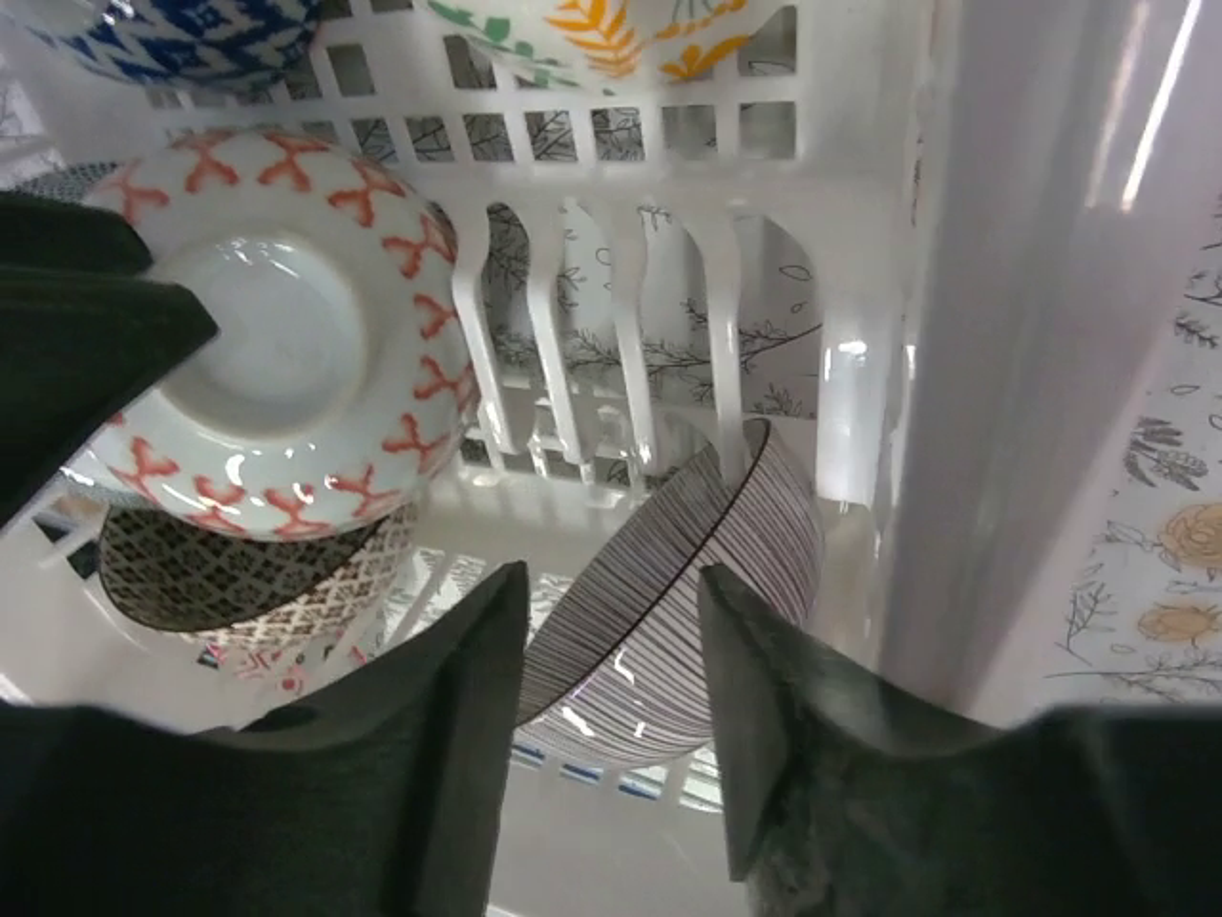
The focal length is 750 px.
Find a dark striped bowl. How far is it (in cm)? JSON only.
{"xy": [613, 682], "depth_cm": 16.1}
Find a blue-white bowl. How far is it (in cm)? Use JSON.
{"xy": [226, 46], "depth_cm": 18.4}
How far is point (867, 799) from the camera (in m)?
0.05
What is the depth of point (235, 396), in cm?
16.2
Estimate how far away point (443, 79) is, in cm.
20.7
